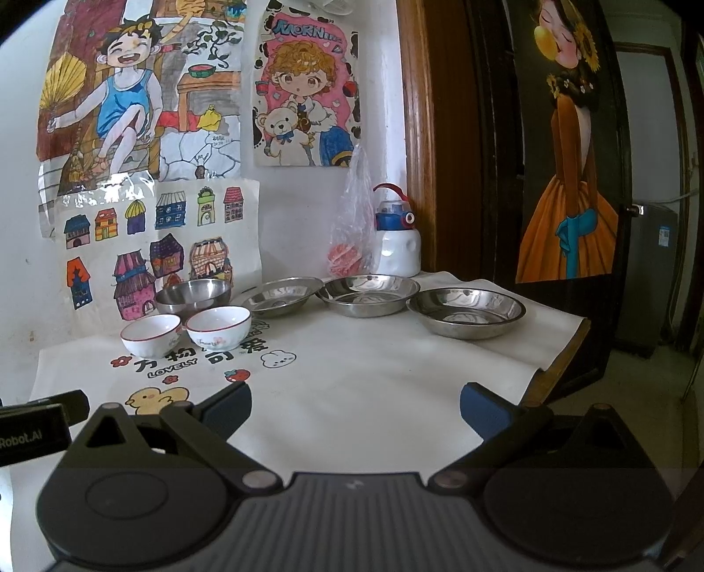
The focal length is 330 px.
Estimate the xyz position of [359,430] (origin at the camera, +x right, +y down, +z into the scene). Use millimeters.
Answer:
(2, 99, 246)

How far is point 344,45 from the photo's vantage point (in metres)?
0.569

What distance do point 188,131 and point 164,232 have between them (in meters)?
0.178

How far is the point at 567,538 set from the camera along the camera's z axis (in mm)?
33

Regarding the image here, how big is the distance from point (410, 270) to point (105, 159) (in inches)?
23.97

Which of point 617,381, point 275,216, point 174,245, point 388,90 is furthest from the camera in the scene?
point 617,381

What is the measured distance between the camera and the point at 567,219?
893mm

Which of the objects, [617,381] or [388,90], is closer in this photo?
[388,90]

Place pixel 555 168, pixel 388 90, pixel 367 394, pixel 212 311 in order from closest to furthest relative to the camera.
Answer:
pixel 367 394
pixel 212 311
pixel 388 90
pixel 555 168

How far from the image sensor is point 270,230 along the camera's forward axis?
0.595 meters

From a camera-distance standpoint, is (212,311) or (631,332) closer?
(212,311)

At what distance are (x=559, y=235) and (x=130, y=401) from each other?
45.32 inches

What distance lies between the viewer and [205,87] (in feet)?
1.400

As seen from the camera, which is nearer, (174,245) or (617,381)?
(174,245)

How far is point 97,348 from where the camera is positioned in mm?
367

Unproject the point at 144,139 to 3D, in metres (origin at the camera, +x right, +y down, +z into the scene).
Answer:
(-0.344, -0.270, 0.391)

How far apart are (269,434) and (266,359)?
0.132 meters

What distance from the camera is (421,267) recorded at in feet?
2.440

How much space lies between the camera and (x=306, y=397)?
29.4 cm

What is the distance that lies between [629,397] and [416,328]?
4.713 ft

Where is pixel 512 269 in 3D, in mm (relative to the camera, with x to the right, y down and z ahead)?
(464, -111, 889)

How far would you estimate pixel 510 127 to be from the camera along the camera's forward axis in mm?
744

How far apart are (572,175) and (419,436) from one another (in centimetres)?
105.4
